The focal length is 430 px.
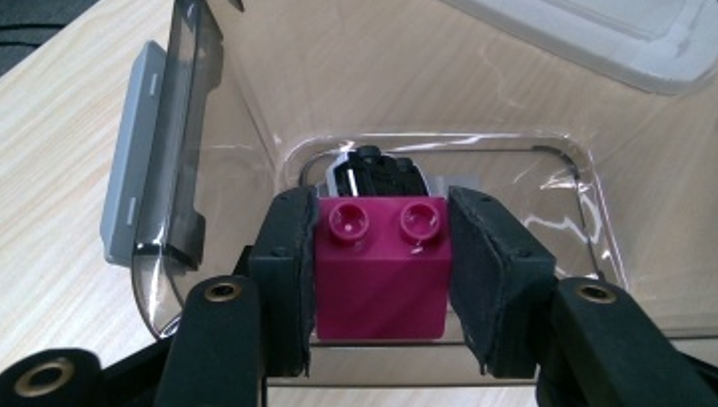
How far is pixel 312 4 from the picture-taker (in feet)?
1.057

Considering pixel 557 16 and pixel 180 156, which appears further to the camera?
pixel 557 16

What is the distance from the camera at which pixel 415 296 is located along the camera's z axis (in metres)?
0.100

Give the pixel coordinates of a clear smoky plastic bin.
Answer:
[222, 162]

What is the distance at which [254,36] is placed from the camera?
192 mm

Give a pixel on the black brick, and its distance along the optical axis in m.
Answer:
(375, 166), 0.214 m

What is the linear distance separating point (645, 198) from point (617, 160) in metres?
0.028

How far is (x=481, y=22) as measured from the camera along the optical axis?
0.319m

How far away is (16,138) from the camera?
0.898 feet

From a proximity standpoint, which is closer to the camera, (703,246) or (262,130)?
(262,130)

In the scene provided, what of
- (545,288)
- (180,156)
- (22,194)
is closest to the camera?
(545,288)

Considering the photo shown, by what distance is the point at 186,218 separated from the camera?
0.432ft

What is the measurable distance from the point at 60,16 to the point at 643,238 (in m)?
1.401

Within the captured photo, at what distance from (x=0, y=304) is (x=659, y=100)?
42.9cm

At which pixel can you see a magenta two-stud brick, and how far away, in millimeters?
(381,270), 98 millimeters

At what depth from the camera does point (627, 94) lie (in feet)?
0.978

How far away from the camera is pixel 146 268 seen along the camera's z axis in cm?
11.5

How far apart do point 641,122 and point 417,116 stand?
0.486ft

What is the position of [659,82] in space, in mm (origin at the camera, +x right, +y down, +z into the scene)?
(199, -80, 291)

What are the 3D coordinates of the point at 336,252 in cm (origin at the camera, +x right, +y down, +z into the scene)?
(-0.5, 1.1, 9.9)
